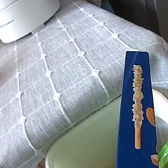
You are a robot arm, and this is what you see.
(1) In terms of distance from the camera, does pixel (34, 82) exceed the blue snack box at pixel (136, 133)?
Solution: yes
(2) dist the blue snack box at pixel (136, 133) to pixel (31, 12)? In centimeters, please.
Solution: approximately 49.6 cm
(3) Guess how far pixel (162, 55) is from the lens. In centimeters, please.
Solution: approximately 30.2 cm
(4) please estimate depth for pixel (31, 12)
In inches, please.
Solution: approximately 20.1 in
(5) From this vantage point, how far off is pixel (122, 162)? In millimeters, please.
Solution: approximately 100 mm
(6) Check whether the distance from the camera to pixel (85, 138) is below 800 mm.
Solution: yes
